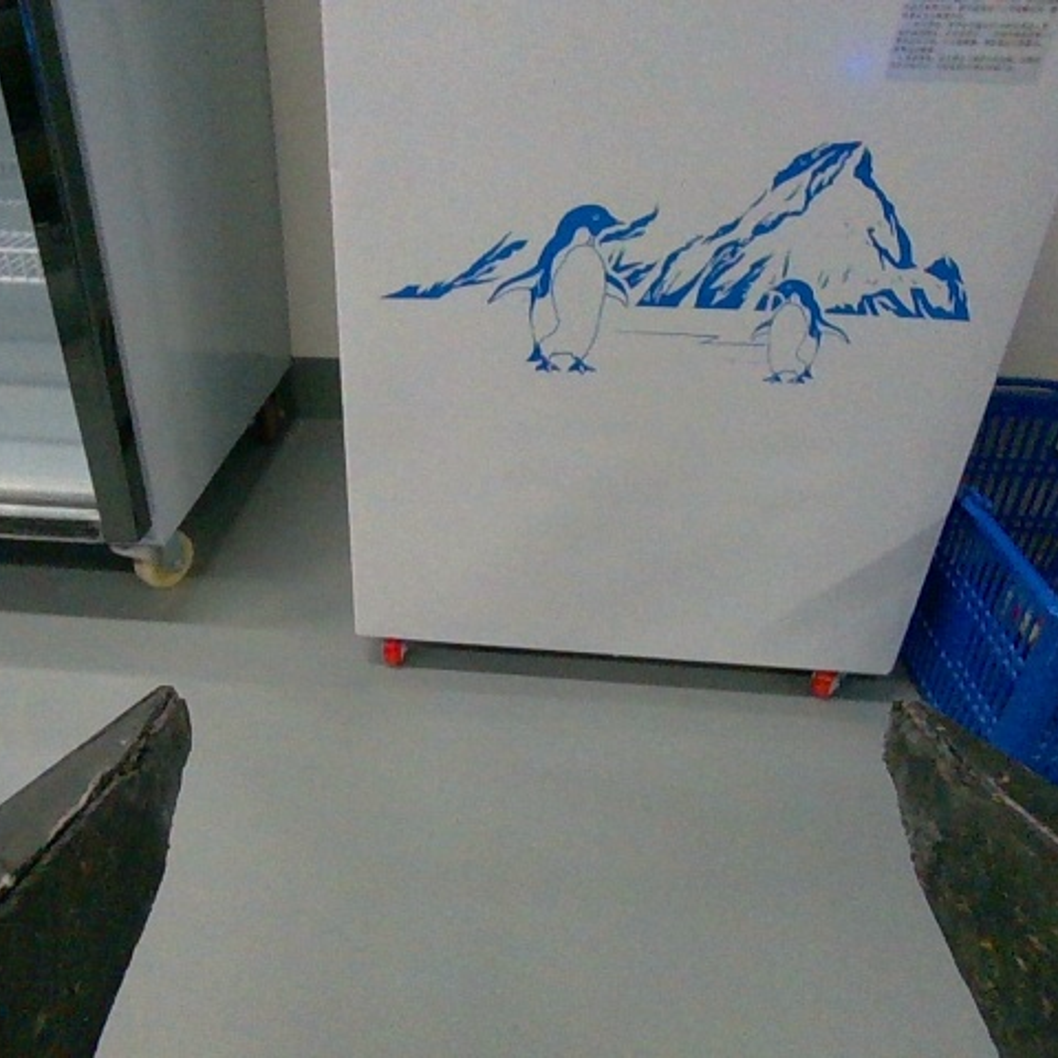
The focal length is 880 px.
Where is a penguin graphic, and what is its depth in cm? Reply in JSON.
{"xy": [569, 285], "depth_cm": 64.7}
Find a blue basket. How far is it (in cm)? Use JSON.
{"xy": [1034, 644], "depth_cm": 68.2}
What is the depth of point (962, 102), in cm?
56.2
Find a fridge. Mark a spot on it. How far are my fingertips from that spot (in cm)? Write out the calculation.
Where the fingertips would meet: pixel (534, 728), depth: about 10.2 cm
Fridge: pixel (686, 263), depth: about 63.2 cm
Ahead = object depth - fingertip depth = 63.2 - 10.2 = 53.0 cm
Right of the fingertips: about 15.6 cm
Down from the fingertips: about -22.2 cm
Distance = sqrt(ahead^2 + right^2 + down^2) = sqrt(53.0^2 + 15.6^2 + (-22.2)^2) = 59.5 cm
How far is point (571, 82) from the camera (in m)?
0.579
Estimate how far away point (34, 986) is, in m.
0.071
